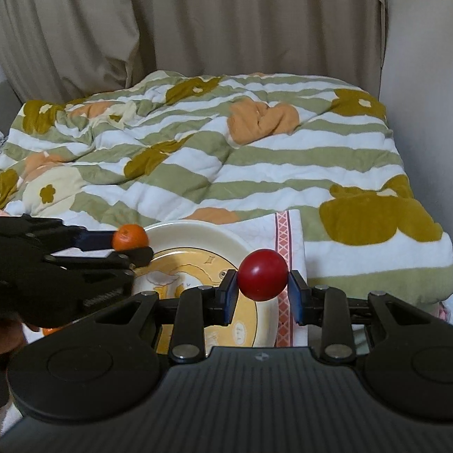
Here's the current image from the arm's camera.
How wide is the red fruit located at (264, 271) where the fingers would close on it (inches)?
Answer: 1.2 in
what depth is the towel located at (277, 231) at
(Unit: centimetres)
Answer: 30.6 cm
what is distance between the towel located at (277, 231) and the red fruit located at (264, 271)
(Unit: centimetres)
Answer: 17.3 cm
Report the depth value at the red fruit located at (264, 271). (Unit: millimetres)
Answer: 134 mm
